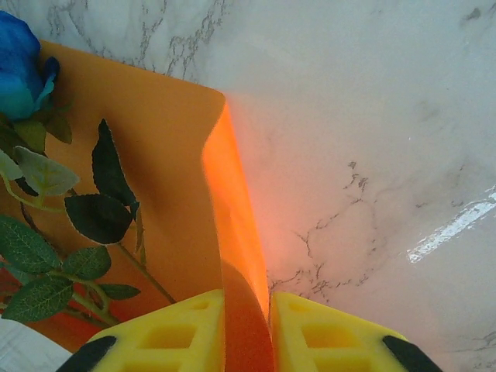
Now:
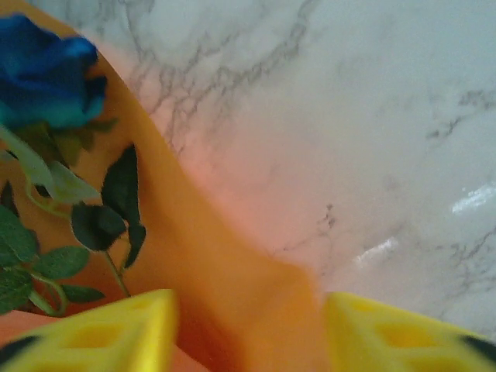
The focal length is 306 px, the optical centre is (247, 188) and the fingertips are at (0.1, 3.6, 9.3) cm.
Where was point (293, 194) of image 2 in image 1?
[303, 161]
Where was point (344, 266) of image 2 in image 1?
[398, 233]
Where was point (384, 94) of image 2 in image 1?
out of view
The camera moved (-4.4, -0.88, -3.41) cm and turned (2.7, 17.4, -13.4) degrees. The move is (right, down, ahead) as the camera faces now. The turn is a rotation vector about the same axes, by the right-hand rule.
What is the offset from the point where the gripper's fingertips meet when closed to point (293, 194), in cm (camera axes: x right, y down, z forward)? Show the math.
Match in image 1: (303, 161)
Lens distortion: small
Corrected for the turn = (303, 161) rotated by (-2.7, -17.4, 13.4) degrees = (213, 178)
Disparity in x = 213 - 293 = -80 px
Pixels from centre = 213 - 247 = -34 px
Depth = (focal length * move right - pixels from centre * move ahead) / disparity = (306 * (-4.4) - (-34) * (-3.41)) / (-80) = (-1346.4 - 115.94) / (-80) = -1462.34 / (-80) = 18.3 cm
Right of the camera = (x - centre x) * depth / focal length = (293 - 247) * 18.3 / 306 = 2.8 cm
Down from the camera = (y - centre y) * depth / focal length = (194 - 188) * 18.3 / 306 = 0.4 cm
From the fingertips = (right, down, depth) - fingertips = (2.8, 0.4, 18.3) - (0.1, 3.6, 9.3) = (2.7, -3.2, 9.0) cm
Between the fingers? no
